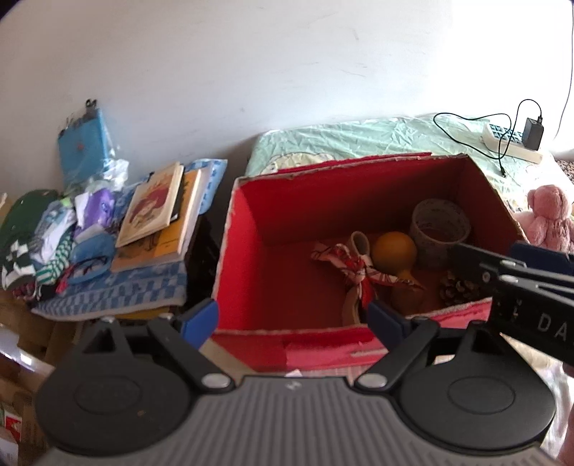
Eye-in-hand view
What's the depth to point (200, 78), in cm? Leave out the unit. 53.9
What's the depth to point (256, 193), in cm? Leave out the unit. 32.3
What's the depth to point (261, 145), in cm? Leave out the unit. 61.9
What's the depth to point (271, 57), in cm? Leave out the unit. 50.9
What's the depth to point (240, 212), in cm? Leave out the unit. 30.7
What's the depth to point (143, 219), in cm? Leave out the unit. 46.5
